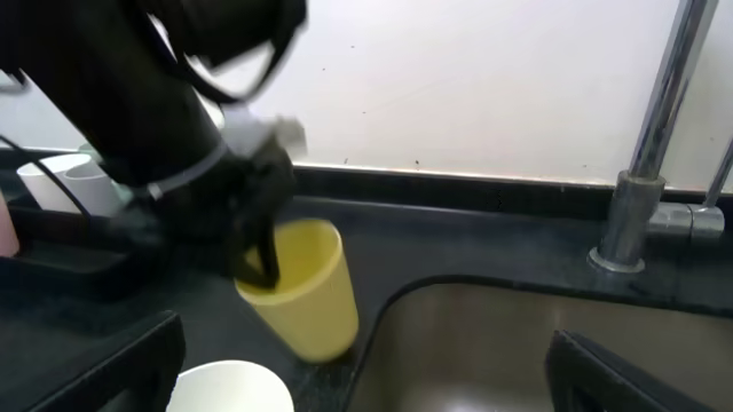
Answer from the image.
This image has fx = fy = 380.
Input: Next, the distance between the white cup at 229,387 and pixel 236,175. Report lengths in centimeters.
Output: 14.2
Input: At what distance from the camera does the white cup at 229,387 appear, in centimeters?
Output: 24.5
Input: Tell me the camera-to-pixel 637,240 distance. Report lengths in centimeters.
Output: 37.5
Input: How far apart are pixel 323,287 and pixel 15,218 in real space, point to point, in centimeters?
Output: 48.7
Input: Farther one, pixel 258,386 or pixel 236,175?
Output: pixel 258,386
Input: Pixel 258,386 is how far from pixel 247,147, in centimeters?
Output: 15.2
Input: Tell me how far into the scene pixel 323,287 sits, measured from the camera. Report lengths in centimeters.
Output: 24.8
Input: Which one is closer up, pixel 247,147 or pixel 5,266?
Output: pixel 247,147
